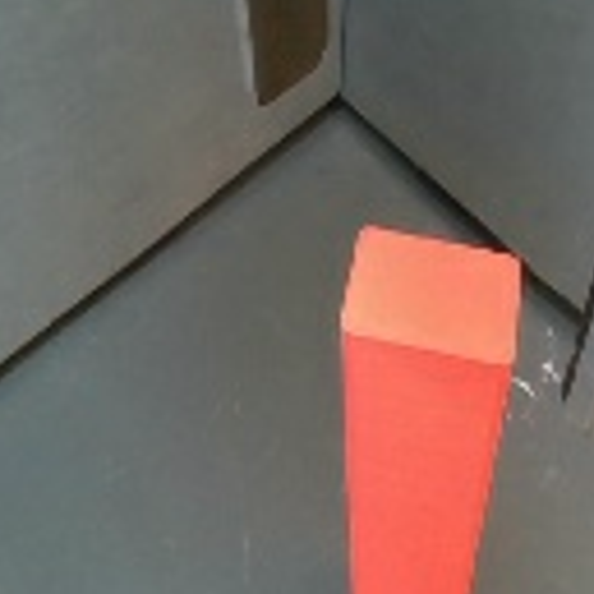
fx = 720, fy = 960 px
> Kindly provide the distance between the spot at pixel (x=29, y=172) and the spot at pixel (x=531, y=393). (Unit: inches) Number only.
9.9
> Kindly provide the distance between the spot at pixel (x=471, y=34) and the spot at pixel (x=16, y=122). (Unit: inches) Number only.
9.0
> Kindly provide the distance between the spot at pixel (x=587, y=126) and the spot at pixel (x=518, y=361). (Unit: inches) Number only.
3.6
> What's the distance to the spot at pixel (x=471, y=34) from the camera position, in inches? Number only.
14.9
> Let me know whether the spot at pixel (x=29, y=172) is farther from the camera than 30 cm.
Yep
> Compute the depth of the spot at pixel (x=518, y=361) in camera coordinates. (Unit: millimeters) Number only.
340
